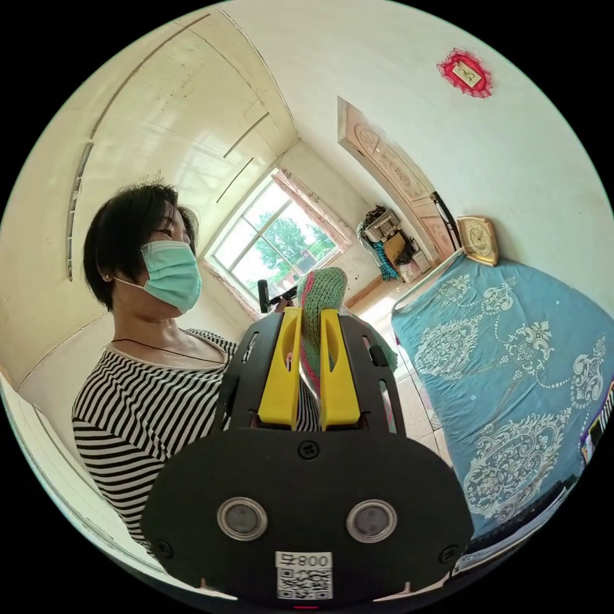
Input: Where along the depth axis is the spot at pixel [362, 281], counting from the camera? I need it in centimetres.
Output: roughly 349.3 centimetres
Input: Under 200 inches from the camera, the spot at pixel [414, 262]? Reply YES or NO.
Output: YES
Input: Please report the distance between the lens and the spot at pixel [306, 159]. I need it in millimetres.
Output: roughly 2852 millimetres
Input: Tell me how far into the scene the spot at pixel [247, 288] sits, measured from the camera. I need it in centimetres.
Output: roughly 436.9 centimetres
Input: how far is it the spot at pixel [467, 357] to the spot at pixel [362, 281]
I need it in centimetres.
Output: roughly 301.7 centimetres
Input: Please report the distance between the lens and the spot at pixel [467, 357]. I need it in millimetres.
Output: roughly 623 millimetres
